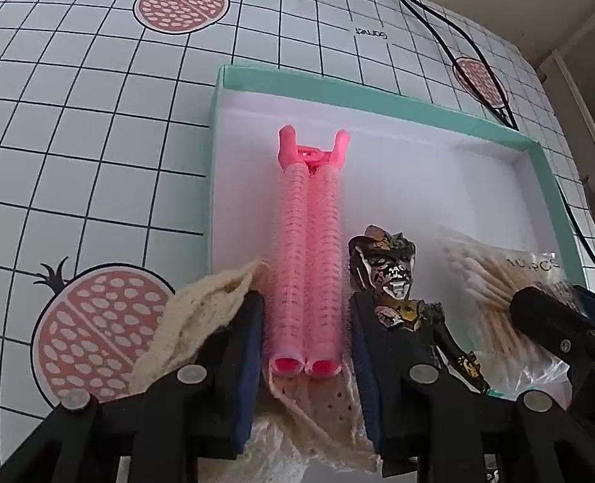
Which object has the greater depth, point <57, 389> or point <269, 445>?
Point <57, 389>
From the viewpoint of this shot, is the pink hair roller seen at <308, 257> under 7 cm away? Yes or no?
No
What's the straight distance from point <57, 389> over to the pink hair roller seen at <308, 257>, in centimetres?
Approximately 11.3 cm
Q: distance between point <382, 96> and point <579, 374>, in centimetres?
Approximately 16.6 cm
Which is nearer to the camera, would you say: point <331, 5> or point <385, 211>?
Point <385, 211>
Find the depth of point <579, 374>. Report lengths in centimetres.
Approximately 9.7 cm
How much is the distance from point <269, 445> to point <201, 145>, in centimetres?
Approximately 14.0 cm
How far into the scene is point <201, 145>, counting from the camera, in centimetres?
Approximately 18.1 cm
